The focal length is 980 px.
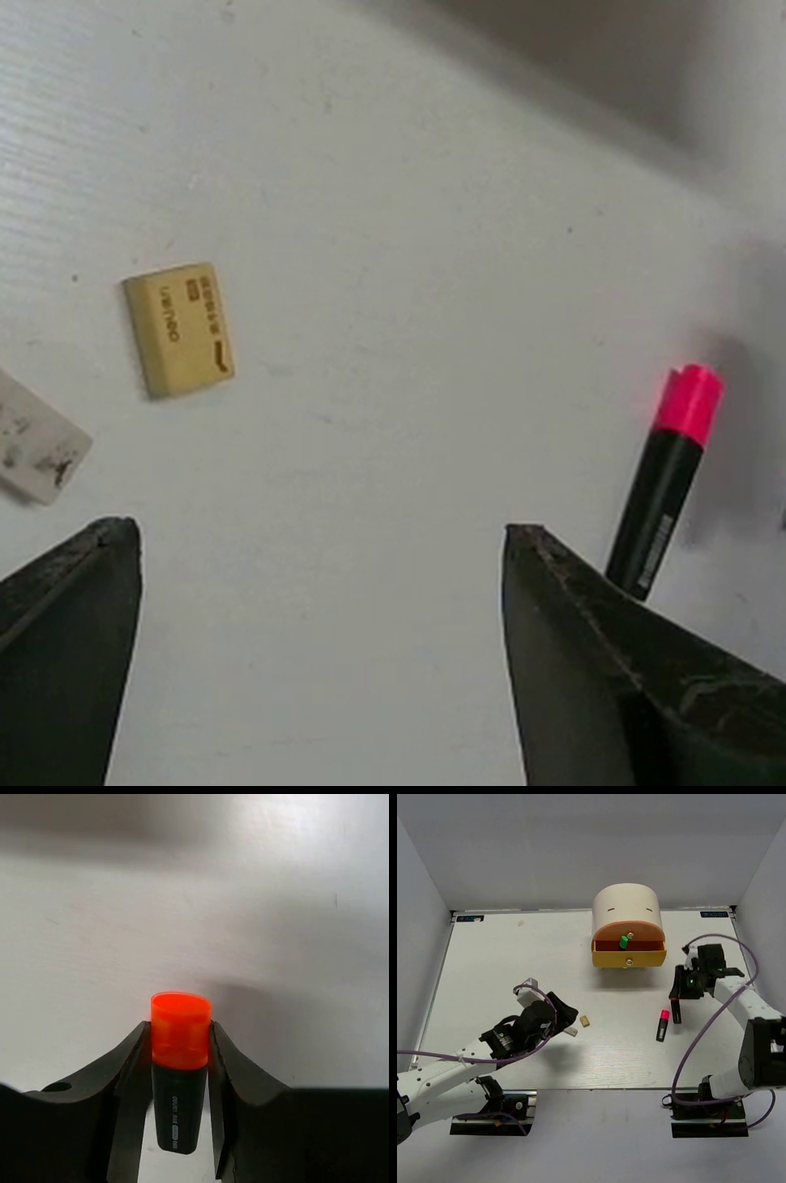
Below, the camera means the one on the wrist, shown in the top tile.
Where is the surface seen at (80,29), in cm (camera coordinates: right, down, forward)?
(-7.9, -9.2, 24.9)

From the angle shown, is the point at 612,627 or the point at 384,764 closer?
the point at 612,627

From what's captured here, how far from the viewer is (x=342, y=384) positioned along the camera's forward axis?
0.31m

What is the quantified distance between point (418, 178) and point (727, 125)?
20.5 centimetres

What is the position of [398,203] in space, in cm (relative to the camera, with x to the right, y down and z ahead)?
(0.2, -6.2, 32.6)

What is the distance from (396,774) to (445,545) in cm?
8.2

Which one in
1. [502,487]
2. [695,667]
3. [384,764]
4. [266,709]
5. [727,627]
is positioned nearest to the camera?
[695,667]

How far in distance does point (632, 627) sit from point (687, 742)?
0.03 m

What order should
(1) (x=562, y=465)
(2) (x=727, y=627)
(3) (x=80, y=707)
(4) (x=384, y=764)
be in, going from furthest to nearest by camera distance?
(2) (x=727, y=627) > (1) (x=562, y=465) > (4) (x=384, y=764) > (3) (x=80, y=707)

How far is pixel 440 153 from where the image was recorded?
0.34 meters

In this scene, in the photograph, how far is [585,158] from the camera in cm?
39.2

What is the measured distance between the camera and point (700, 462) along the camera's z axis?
437 millimetres

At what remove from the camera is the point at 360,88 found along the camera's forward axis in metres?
0.31

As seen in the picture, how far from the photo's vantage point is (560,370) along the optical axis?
0.39 m

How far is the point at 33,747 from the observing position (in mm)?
99

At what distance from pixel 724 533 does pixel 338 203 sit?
28.4 centimetres

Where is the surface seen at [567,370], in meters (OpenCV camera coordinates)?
(0.069, -0.009, 0.392)

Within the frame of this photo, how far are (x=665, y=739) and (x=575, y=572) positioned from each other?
0.161 feet

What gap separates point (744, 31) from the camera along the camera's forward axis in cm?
47.0

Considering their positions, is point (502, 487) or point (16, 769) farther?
point (502, 487)

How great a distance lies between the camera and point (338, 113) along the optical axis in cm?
30.7

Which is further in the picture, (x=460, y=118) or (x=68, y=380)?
(x=460, y=118)

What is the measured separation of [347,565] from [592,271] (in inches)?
6.43
